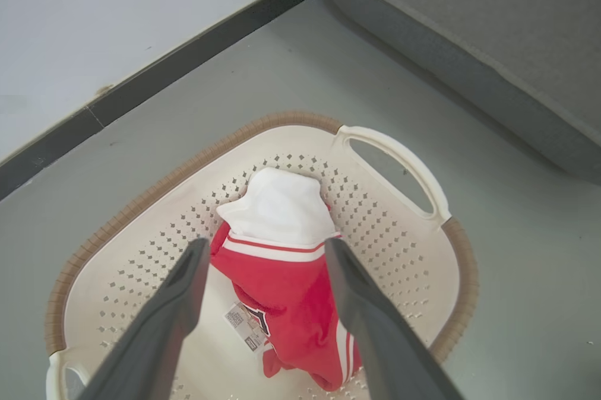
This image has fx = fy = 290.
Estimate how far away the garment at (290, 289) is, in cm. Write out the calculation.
Real span ≈ 20.0 cm
Endpoints: (249, 182), (329, 390)
Span in the image = sqrt((329 - 249)^2 + (390 - 182)^2) = 223 px
Depth = focal length * real span / span in the image = 290 * 20.0 / 223 = 26.0 cm
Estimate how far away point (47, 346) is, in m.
0.194
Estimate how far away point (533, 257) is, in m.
0.366
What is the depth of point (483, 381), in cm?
31.5
